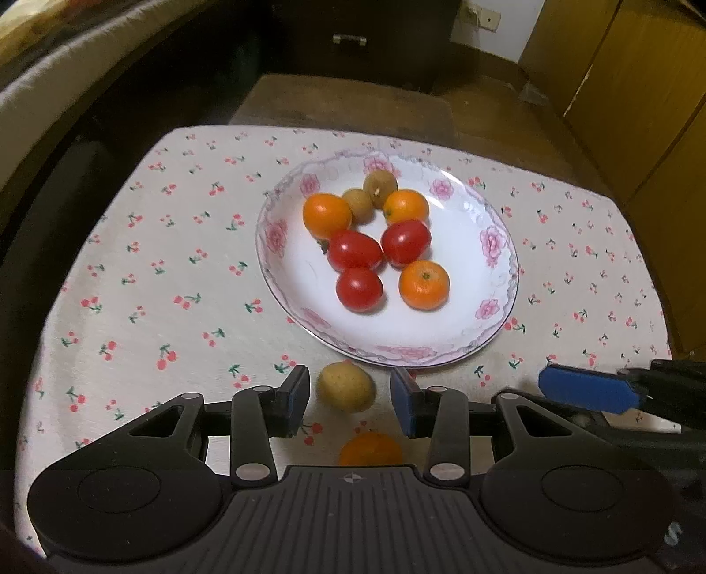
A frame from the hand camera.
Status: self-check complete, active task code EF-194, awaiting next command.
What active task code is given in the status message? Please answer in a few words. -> Task code EF-194
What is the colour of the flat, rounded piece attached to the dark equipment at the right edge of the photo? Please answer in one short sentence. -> The piece is blue.
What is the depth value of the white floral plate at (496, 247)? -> I'd say 23.7 centimetres.
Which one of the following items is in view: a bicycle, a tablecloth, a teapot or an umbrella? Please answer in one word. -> Tablecloth
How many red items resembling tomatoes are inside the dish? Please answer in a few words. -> Three red items
